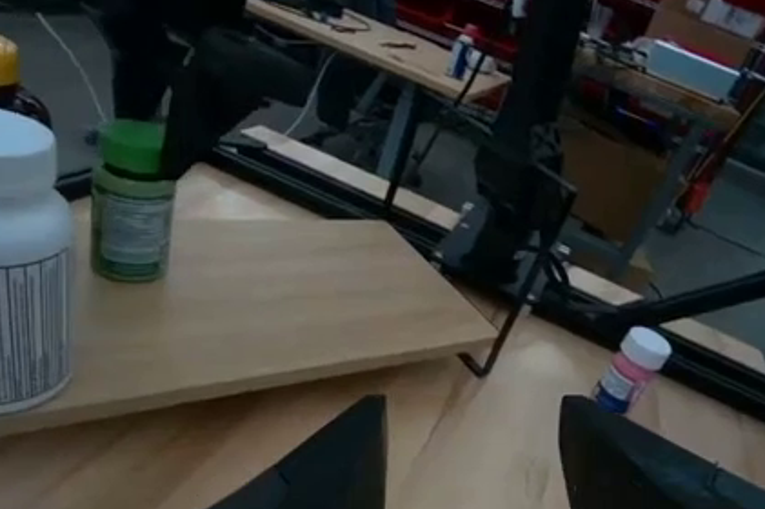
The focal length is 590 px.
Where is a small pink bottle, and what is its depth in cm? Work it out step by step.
Pixel: (644, 355)
Edges: (612, 359), (649, 383)
Apparent span = √((649 − 612)² + (383 − 359)²) = 44 px
True span ≈ 3.6 cm
Depth = focal length × true span ÷ apparent span = 590 × 3.6 ÷ 44 = 48.3 cm
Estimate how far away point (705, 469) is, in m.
0.076
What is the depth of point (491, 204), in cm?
60.7
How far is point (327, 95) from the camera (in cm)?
282.8
